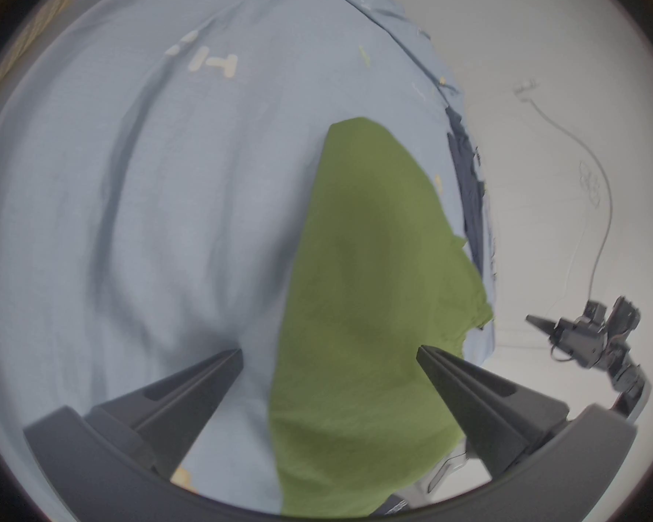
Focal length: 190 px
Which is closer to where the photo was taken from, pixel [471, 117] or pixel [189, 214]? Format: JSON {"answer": "pixel [189, 214]"}
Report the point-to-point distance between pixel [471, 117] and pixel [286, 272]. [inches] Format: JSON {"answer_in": 56.1}
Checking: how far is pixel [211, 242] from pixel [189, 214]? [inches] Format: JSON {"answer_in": 0.7}
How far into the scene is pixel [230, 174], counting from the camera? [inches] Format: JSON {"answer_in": 3.4}
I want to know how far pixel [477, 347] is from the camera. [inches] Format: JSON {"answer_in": 17.1}
